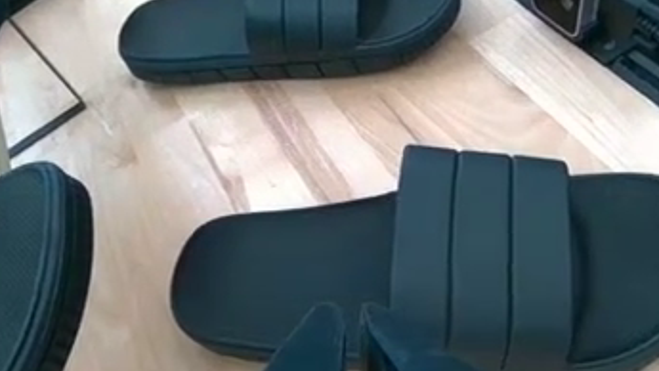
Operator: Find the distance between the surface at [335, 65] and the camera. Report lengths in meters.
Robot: Its depth is about 0.42 meters.
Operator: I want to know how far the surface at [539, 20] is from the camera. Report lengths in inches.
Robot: Approximately 16 inches.
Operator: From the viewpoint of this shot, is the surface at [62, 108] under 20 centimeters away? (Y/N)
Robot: N
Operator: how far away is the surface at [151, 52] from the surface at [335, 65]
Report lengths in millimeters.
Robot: Around 146 millimeters.
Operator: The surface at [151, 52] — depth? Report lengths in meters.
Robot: 0.47 meters or so.
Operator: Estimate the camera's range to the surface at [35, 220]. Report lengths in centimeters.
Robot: It's roughly 20 centimeters from the lens.
